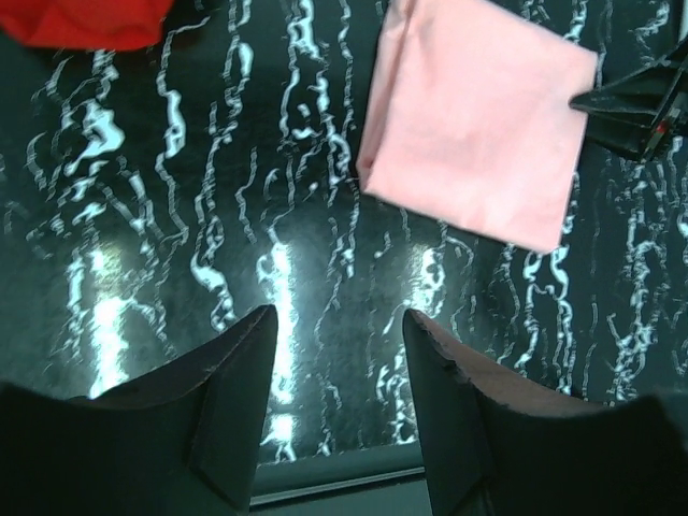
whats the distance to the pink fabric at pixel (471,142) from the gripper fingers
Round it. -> I estimate 31 centimetres.
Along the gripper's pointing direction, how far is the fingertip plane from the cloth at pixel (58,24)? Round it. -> 22 centimetres forward.
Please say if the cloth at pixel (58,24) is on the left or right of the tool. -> Looks like left.
